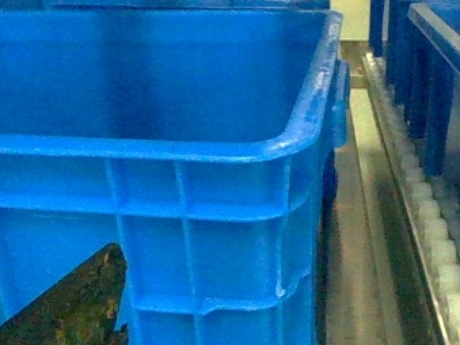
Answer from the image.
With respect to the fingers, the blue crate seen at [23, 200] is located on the left.
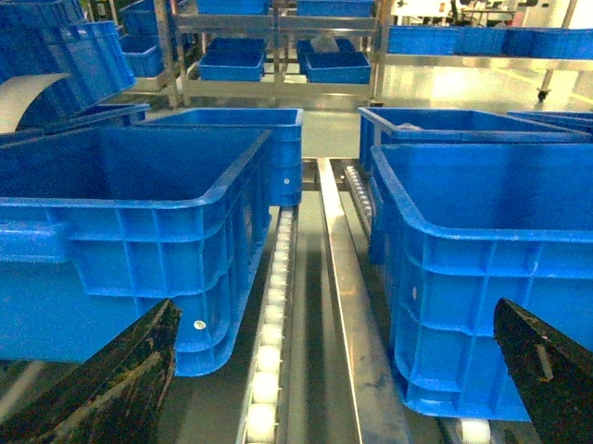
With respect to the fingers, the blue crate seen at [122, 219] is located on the left.
